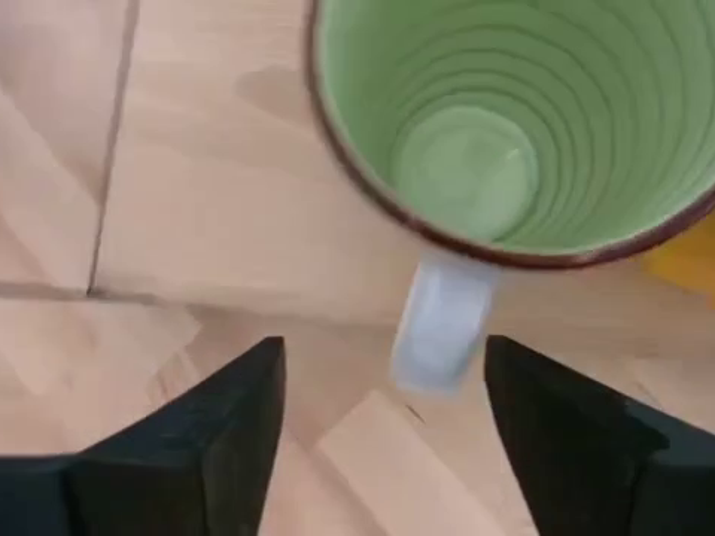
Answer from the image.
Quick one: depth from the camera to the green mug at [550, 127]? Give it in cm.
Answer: 16.8 centimetres
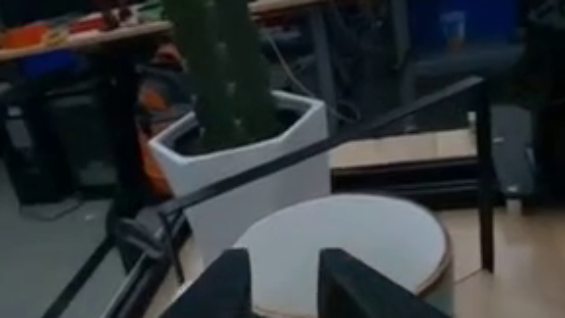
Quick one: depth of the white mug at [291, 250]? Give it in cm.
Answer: 26.3 centimetres
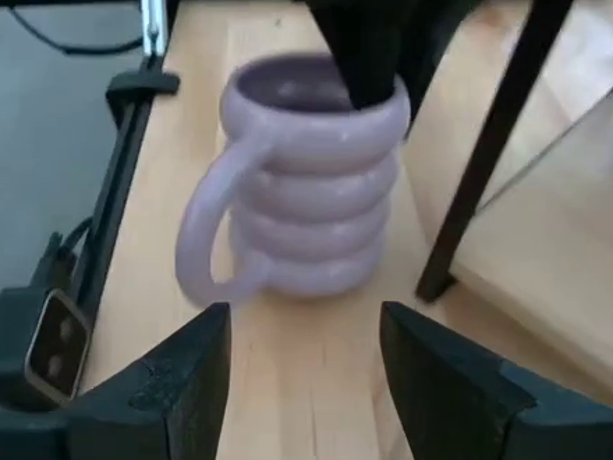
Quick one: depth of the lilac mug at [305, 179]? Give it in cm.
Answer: 18.7 centimetres
